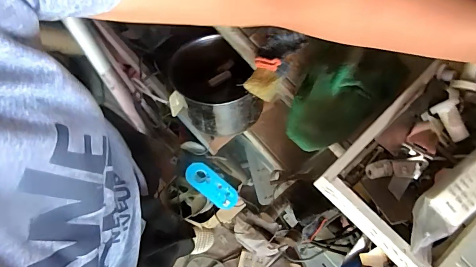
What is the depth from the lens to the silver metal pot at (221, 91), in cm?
77.6
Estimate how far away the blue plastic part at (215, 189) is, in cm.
112.2
